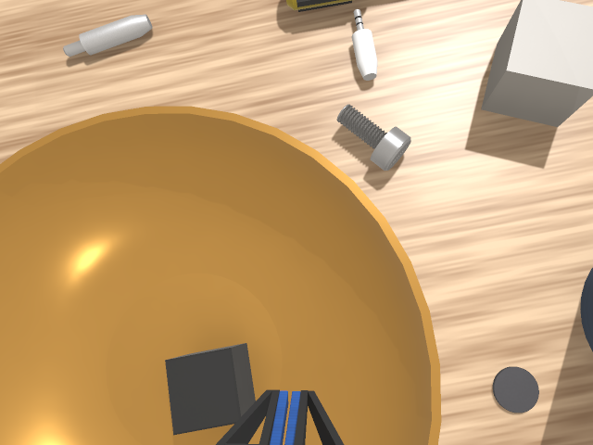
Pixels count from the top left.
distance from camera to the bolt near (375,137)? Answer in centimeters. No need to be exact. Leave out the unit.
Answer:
20
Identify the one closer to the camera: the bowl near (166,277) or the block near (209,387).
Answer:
block
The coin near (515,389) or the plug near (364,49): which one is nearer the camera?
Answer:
coin
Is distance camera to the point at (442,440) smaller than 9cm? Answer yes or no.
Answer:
no
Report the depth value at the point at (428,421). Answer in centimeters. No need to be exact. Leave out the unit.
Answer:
14
